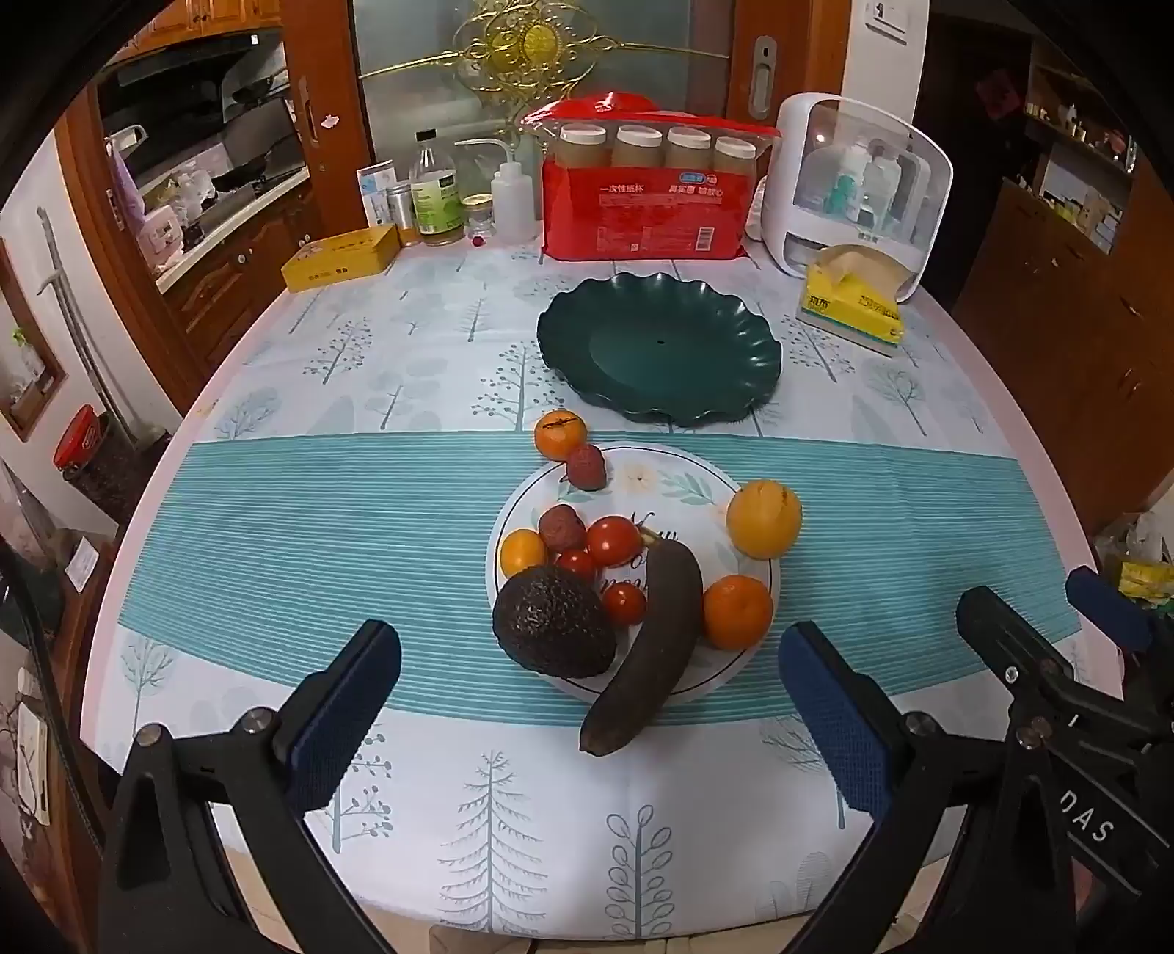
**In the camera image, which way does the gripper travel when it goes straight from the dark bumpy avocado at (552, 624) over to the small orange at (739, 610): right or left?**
right

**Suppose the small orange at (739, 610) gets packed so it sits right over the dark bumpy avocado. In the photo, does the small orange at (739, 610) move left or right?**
left

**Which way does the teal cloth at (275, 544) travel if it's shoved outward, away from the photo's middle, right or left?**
left

